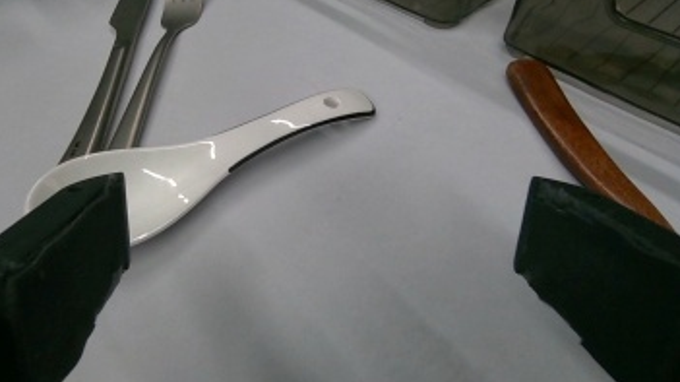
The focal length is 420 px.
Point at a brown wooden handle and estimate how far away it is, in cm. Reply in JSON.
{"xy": [570, 140], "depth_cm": 15.2}
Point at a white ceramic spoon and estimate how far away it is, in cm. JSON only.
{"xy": [175, 173], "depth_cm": 15.4}
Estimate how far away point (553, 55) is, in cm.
17.6
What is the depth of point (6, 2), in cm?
28.5
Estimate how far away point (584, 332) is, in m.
0.07
